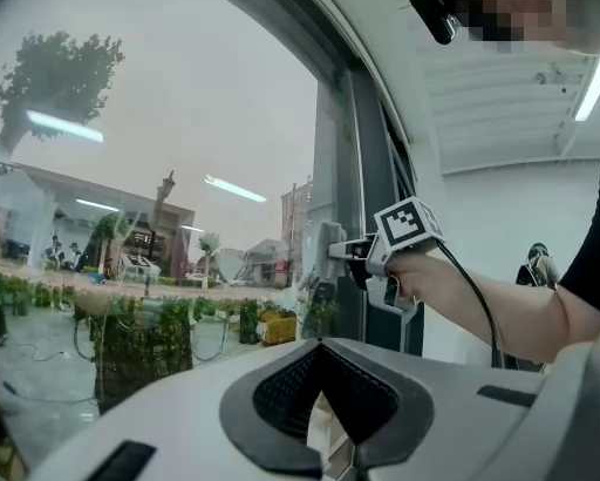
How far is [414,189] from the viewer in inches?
51.26

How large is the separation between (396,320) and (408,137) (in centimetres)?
166.9

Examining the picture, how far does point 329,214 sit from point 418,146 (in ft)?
4.679

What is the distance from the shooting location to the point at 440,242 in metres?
0.210

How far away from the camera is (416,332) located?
1050mm

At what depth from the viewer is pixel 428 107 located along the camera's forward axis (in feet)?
3.625

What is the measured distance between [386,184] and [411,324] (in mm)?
1054

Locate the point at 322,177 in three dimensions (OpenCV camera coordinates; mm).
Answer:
(90, -256, 699)

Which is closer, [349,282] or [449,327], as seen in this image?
[349,282]

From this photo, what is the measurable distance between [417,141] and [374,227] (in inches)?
57.36

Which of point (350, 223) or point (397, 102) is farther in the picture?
point (397, 102)

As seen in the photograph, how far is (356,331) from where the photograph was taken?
52.2 centimetres

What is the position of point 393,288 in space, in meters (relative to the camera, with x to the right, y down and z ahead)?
(0.142, 0.071, 0.241)

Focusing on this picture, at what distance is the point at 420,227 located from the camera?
0.208 metres

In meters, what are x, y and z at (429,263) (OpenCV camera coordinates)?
(0.184, 0.030, 0.213)

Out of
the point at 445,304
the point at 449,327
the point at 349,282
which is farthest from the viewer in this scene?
the point at 449,327

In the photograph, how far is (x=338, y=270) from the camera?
34.5cm

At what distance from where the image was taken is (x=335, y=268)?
0.341m

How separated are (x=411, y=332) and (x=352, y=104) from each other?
150.0 centimetres

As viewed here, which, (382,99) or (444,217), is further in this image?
(444,217)

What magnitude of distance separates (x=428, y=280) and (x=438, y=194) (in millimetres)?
1473

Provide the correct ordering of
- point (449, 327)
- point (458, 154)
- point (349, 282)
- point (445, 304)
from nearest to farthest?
point (445, 304) → point (349, 282) → point (449, 327) → point (458, 154)

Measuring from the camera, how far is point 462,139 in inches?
55.44
